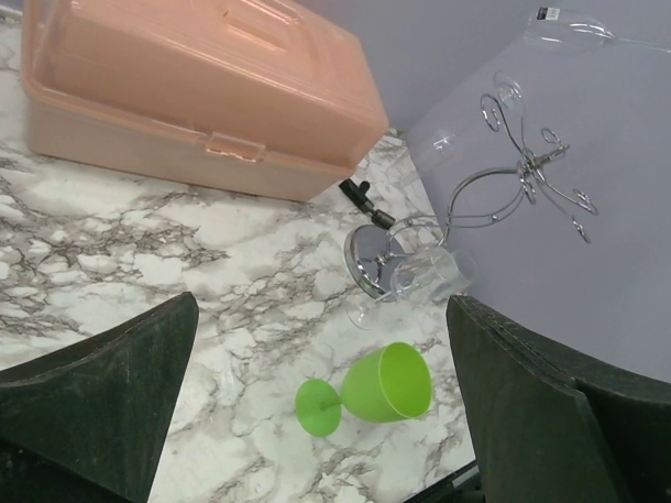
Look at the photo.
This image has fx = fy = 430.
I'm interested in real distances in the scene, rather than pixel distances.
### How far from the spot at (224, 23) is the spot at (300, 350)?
approx. 41.7 cm

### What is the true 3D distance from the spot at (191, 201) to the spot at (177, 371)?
approx. 50.2 cm

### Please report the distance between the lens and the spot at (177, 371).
approx. 13.2 cm

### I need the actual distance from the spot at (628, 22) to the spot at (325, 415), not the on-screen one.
approx. 83.3 cm

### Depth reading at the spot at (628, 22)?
approx. 74.1 cm

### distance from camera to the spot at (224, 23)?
approx. 47.4 cm

